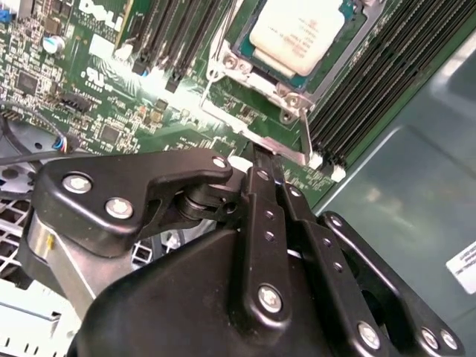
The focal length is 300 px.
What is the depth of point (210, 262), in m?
0.07
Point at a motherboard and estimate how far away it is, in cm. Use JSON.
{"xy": [301, 78], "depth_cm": 18.1}
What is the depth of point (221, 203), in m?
0.12
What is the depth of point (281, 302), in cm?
6.3
